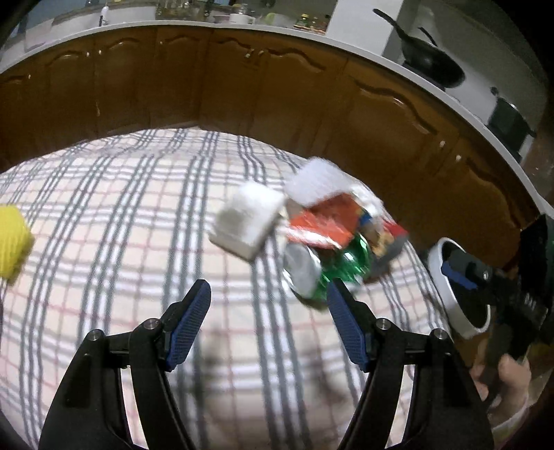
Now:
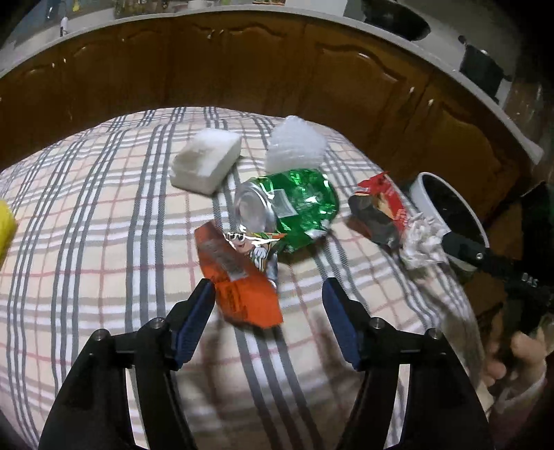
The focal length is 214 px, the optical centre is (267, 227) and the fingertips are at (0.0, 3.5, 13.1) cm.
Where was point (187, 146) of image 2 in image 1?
[226, 198]
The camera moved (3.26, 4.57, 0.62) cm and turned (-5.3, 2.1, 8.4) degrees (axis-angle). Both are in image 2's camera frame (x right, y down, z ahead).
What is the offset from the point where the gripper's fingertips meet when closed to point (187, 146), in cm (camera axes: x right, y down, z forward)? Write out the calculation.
In image 1: (226, 198)
Lens distortion: too large to triangulate
Depth ≈ 19.8 cm
Right of the camera ≈ -8.2 cm
Down from the camera ≈ -8.3 cm
Offset = (right, down, depth) - fingertips = (-8.2, -8.3, 19.8) - (0.0, 3.5, 13.1) = (-8.2, -11.8, 6.7) cm
Between the fingers? no
